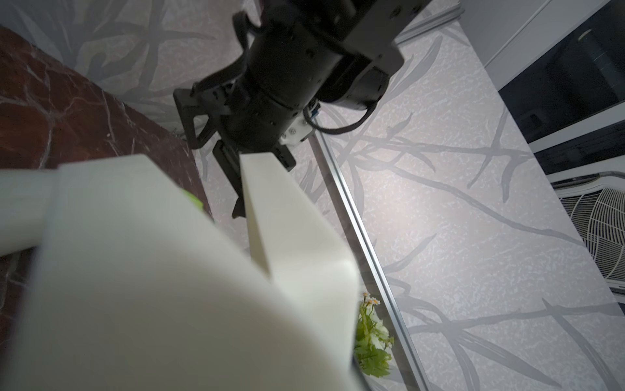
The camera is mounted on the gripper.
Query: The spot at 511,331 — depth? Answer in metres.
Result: 0.603 m
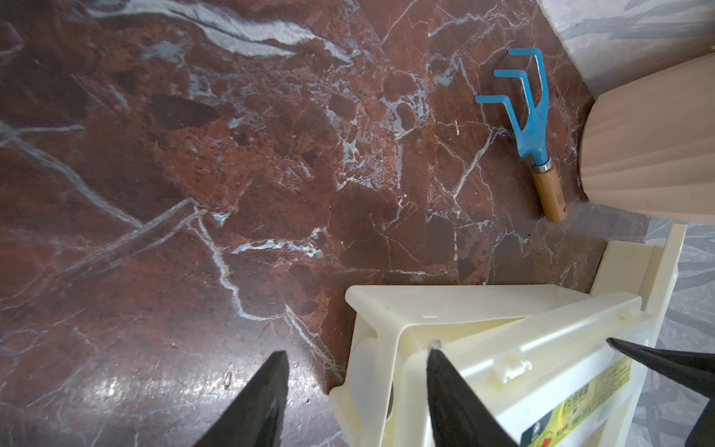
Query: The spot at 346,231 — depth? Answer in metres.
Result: 0.178 m
